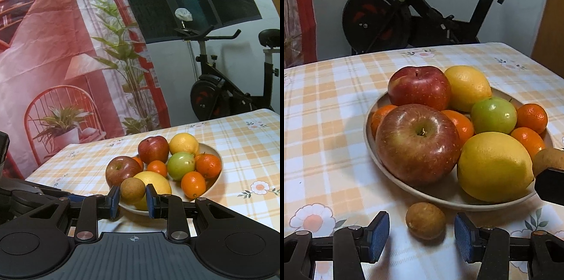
distance camera the point at (508, 9)
Measure in cm. Digits only.
=> 113
i need the depth for the point at (412, 116)
Measure in cm. Digits only.
=> 17
Need the closer of the small brown fruit seen at (425, 221) and the point at (321, 255) to the camera.
=> point at (321, 255)
How far is the point at (428, 237) from me, looking through this camera (cm)? Digits only.
=> 16
Answer this for the image: the point at (503, 41) closer to the camera than the point at (490, 186)?
=> no
Based on this photo, what's the distance between the point at (428, 237) and the point at (503, 41) (cm)? Digits only.
=> 137
